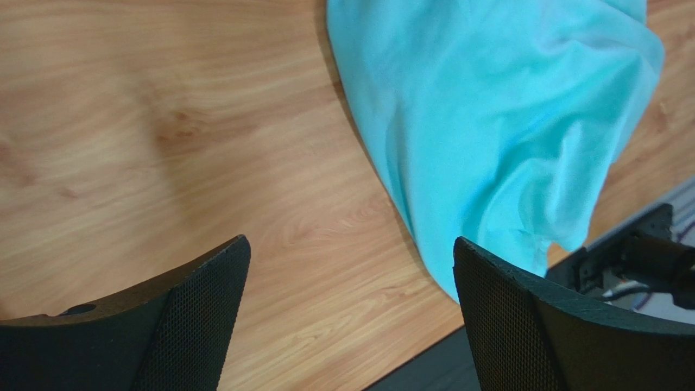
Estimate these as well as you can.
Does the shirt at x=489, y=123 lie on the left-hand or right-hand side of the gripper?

right

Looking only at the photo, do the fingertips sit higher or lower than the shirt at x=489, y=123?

lower

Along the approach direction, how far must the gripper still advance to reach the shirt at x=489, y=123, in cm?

16.7

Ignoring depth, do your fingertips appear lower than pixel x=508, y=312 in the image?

no

